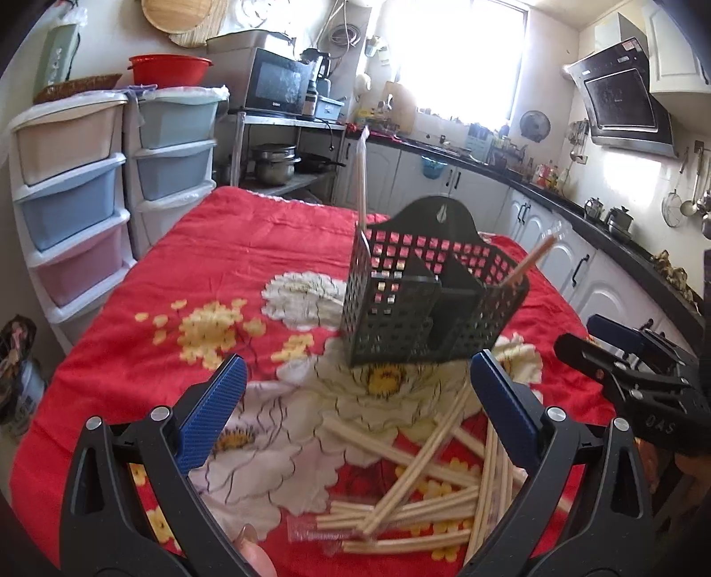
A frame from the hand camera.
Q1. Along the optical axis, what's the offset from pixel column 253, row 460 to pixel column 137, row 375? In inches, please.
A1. 1.0 inches

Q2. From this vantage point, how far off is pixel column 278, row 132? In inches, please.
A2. 64.4 inches

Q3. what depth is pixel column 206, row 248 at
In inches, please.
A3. 14.7 inches

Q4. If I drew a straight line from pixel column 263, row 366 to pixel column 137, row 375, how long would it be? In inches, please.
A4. 5.0 inches

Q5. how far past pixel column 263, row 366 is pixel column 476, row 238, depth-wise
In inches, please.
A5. 2.2 inches

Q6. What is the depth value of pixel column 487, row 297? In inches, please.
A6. 9.4 inches

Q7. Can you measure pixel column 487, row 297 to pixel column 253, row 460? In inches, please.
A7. 9.6 inches

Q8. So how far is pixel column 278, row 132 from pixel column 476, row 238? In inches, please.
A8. 70.8 inches

